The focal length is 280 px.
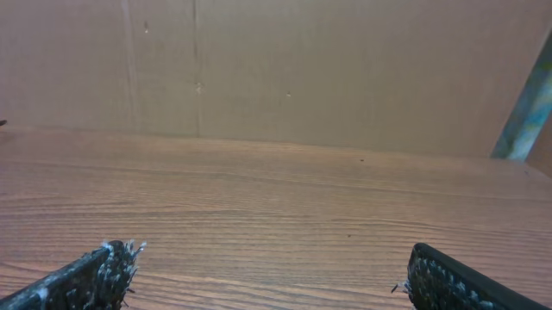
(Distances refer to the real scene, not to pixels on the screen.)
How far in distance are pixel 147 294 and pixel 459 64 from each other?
0.665 meters

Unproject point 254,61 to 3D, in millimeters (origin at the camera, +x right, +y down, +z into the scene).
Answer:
(-40, -190, 575)

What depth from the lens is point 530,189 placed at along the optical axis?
0.524 metres

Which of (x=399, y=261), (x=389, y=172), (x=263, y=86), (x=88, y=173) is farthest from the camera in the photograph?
(x=263, y=86)

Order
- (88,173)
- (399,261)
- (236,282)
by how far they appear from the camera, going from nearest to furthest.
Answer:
1. (236,282)
2. (399,261)
3. (88,173)

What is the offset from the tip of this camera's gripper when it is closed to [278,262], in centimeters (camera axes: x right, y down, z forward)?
(0.6, 9.3, 23.5)

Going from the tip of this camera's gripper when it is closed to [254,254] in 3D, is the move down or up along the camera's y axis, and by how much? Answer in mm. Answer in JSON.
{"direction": "down", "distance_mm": 87}

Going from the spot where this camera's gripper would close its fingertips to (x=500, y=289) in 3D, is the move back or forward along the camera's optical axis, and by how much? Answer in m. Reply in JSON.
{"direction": "back", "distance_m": 0.031}

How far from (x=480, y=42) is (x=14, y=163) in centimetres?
90.2

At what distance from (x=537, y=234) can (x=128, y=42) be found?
78.0cm

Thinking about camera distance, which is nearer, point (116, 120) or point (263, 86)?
point (263, 86)

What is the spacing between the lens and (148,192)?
0.439 metres

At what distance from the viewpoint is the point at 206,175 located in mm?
496

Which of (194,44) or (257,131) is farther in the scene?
(257,131)

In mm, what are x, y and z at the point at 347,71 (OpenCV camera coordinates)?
(152, -170, 577)

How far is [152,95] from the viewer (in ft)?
1.999

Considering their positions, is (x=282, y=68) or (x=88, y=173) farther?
(x=282, y=68)

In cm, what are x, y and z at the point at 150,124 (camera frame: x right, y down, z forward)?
(-28.1, -6.7, 63.7)

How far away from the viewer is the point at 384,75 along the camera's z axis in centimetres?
57.8

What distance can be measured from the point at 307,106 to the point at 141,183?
0.361m

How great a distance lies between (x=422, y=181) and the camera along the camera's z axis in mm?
526

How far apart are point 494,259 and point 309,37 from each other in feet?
1.537

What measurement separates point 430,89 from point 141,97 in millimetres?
624

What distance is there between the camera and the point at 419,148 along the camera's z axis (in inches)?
25.25

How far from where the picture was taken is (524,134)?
2.032 ft

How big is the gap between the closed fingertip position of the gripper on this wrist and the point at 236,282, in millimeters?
235

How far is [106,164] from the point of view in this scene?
50.9cm
